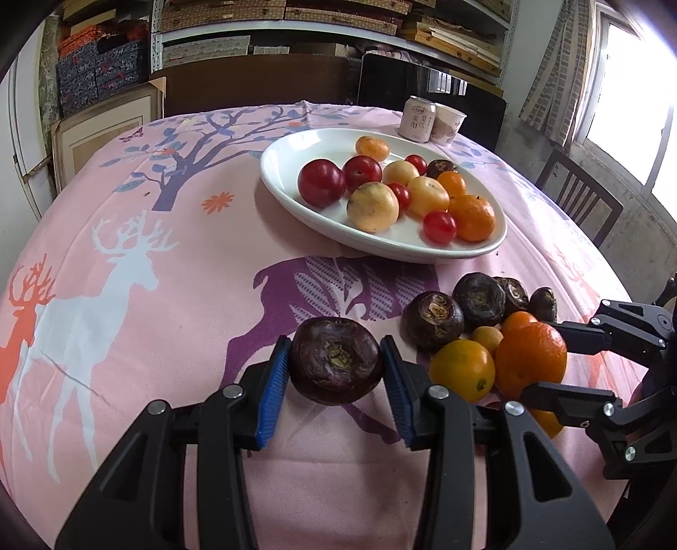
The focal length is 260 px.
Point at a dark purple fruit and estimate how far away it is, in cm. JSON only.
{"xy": [334, 367], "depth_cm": 10.2}
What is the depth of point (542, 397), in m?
0.083
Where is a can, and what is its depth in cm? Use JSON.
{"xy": [419, 111], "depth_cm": 40.1}
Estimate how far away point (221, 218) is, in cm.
20.8
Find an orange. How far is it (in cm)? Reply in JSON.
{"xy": [464, 365], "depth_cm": 11.2}
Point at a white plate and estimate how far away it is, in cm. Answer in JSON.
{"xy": [292, 151], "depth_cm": 26.3}
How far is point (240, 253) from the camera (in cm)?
18.4
